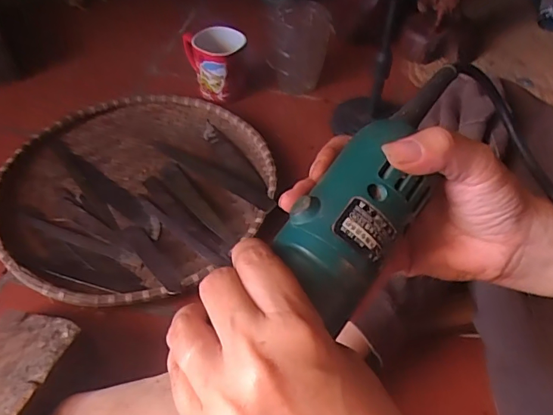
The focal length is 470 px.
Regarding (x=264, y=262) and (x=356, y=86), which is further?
(x=356, y=86)

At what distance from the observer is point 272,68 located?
74.2 cm

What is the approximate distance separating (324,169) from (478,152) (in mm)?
76

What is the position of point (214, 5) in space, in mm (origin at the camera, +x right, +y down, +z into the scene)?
(-135, -438, 1027)

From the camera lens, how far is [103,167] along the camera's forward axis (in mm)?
645

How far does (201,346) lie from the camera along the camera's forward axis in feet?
0.62

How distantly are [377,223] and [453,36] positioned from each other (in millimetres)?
671

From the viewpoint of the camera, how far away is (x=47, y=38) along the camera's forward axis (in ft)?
3.08

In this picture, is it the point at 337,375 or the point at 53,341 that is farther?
the point at 53,341

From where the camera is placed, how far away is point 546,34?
34.85 inches

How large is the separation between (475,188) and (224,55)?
51.3cm

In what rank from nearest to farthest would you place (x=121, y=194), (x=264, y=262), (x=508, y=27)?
(x=264, y=262), (x=121, y=194), (x=508, y=27)

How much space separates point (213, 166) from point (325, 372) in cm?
48.4

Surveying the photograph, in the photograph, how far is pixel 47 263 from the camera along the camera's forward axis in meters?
0.53

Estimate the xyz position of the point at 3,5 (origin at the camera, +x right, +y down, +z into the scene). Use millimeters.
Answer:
(-517, -384, 897)

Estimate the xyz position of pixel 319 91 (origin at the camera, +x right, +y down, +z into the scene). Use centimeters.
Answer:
(7.3, -19.8, 80.9)

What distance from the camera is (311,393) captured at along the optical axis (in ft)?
0.56

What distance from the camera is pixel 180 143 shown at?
0.68 meters

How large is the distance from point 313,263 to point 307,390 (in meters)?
0.06

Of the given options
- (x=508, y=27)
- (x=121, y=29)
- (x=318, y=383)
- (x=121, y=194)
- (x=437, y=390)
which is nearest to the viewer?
(x=318, y=383)

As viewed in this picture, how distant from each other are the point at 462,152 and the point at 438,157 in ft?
0.04

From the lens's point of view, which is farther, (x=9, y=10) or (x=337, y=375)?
(x=9, y=10)

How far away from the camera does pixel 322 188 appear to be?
23.9 centimetres
